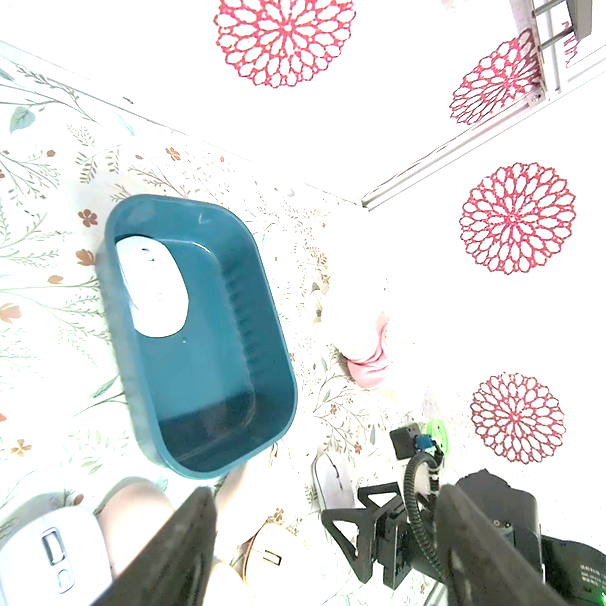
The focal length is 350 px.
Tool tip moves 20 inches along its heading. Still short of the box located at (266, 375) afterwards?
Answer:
No
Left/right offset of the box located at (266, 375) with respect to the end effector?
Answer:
Left: 2.9 inches
